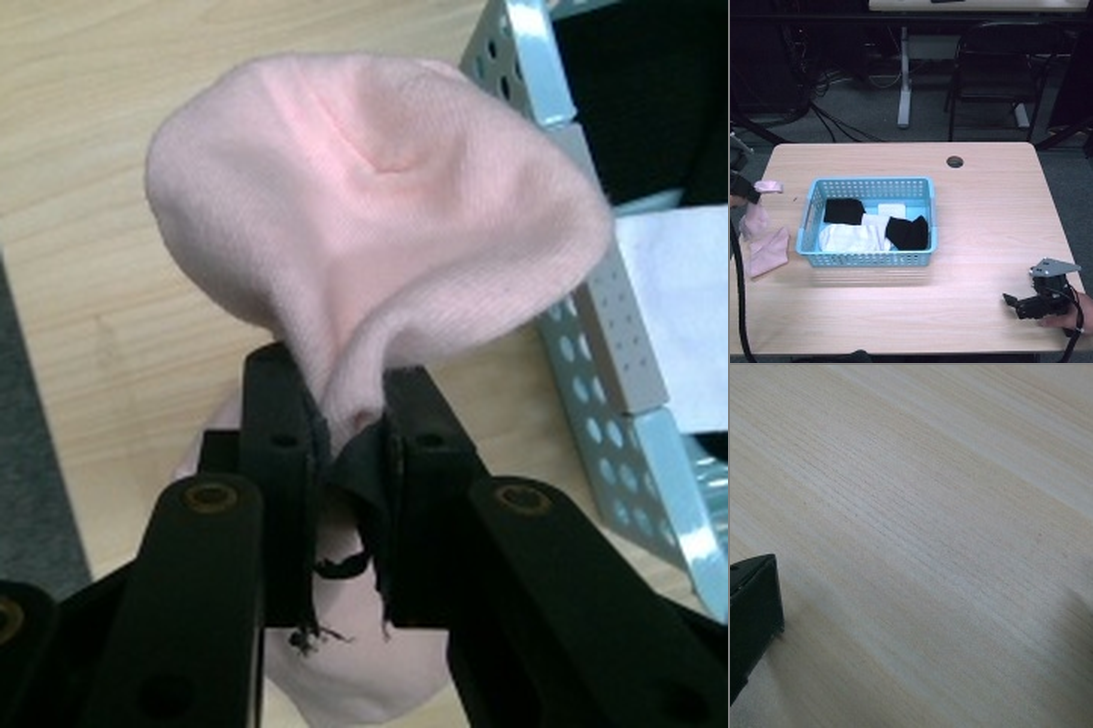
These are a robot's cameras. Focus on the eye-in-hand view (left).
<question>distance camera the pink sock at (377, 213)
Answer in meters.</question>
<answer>0.100 m</answer>
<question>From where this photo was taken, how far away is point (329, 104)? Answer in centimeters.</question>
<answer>10.1 cm</answer>
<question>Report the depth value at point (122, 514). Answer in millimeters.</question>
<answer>246 mm</answer>
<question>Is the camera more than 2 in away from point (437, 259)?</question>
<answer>yes</answer>
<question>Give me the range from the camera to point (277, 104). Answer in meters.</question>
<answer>0.099 m</answer>
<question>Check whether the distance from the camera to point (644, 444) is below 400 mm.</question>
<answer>yes</answer>
